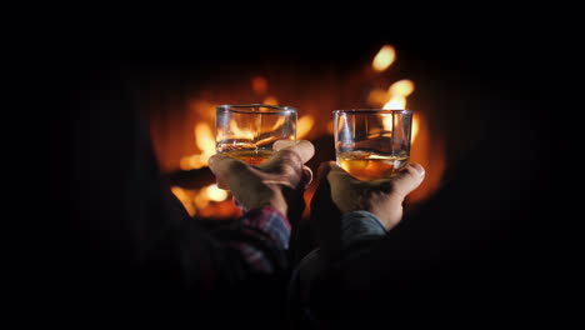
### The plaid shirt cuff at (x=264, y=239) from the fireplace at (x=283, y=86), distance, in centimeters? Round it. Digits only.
53

